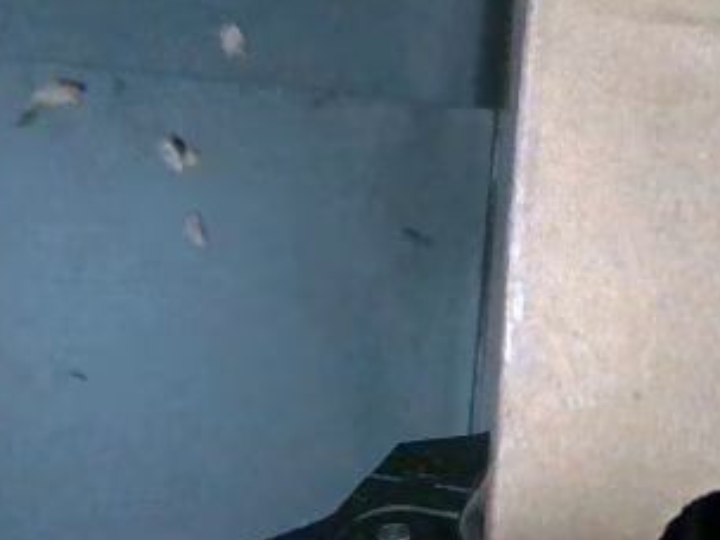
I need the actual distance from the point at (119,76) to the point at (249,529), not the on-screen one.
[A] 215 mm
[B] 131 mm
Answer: B
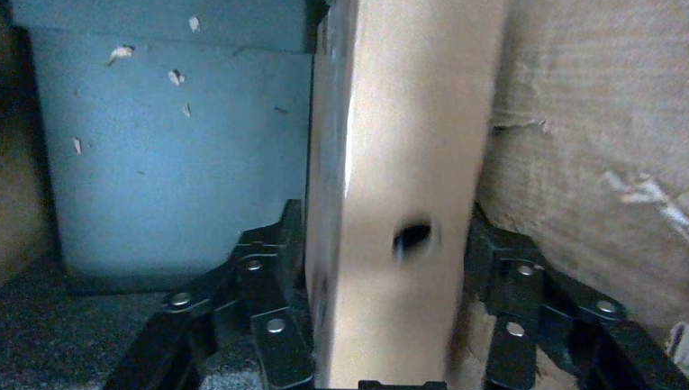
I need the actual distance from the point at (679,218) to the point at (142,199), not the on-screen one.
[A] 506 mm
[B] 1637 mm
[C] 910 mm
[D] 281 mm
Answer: D
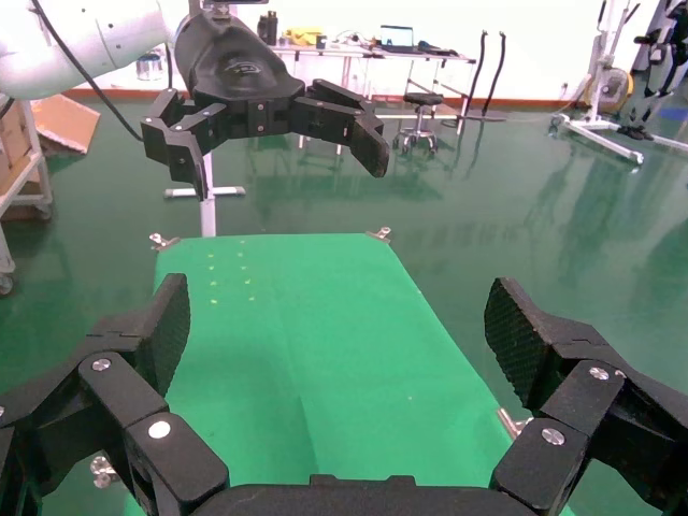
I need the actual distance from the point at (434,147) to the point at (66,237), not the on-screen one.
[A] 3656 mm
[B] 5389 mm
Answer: A
